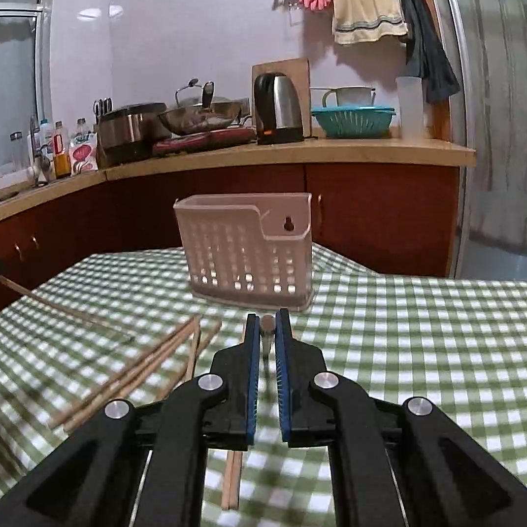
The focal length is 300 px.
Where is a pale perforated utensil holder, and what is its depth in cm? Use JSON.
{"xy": [248, 246], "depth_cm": 38.1}
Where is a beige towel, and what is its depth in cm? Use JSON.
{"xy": [368, 12], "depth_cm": 82.6}
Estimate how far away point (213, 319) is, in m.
0.400
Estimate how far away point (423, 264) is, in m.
0.678
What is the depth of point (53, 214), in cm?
77.8
